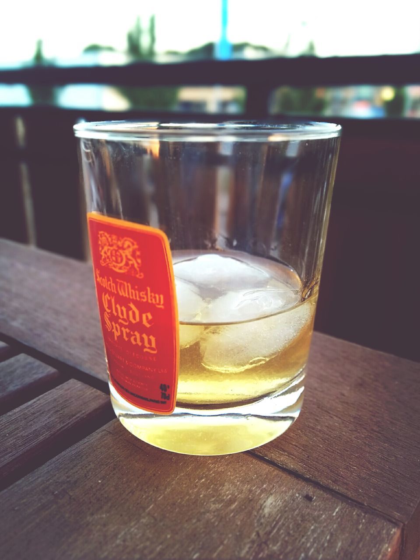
<question>How far off is the red label near [136, 309] from whoever took this picture?
1. 0.11 metres 2. 0.46 metres 3. 0.22 metres 4. 0.95 metres</question>
<answer>3</answer>
<question>Where along the depth axis is the glass rim, counting from the camera?
1. 0.22 metres 2. 0.35 metres</question>
<answer>1</answer>
<question>How far is the ice cube near [252, 339] from where the picture was taken?
1. 0.24 metres 2. 0.11 metres 3. 0.50 metres</question>
<answer>1</answer>
<question>The length of the ice cube near [252, 339] is what?
1. 0.16 metres 2. 0.04 metres 3. 0.08 metres 4. 0.02 metres</question>
<answer>2</answer>
<question>Let me know the length of the glass rim.
1. 0.11 metres 2. 0.08 metres</question>
<answer>2</answer>
<question>Give an estimate of the overall length of the red label near [136, 309].
1. 0.06 metres 2. 0.03 metres 3. 0.24 metres 4. 0.12 metres</question>
<answer>1</answer>
